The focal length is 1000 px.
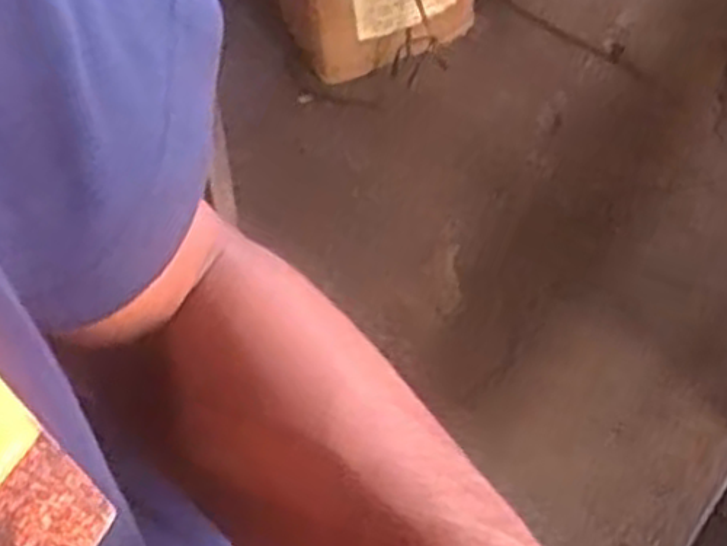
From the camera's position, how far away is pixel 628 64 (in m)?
1.947

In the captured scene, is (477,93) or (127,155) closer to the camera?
(127,155)

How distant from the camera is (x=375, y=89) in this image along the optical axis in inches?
72.17

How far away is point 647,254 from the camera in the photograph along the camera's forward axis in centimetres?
156.0

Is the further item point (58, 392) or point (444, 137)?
point (444, 137)

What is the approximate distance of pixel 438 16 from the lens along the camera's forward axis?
5.842 ft

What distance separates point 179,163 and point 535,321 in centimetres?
132.5

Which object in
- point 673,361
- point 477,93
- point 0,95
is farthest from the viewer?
point 477,93

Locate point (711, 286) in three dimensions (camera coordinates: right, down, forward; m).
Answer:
(0.531, 0.020, 1.505)

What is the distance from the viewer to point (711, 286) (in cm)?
150.5

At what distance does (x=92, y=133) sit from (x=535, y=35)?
1771mm

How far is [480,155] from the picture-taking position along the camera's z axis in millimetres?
1780

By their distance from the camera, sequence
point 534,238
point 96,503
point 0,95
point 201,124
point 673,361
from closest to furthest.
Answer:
point 0,95
point 96,503
point 201,124
point 673,361
point 534,238

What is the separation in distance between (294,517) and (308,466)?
0.018 m

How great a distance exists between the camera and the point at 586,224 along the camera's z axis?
5.386ft

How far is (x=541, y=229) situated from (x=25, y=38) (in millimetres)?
1466

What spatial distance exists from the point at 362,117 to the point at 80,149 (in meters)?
1.549

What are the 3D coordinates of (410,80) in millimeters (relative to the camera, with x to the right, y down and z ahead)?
(89, -360, 1866)

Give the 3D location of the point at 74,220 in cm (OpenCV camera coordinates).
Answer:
(-7.8, -1.4, 27.4)

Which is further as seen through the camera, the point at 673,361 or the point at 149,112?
the point at 673,361

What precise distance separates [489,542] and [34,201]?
150 millimetres

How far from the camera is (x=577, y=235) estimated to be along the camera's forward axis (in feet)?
5.358

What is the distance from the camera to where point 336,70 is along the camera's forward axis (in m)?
1.797
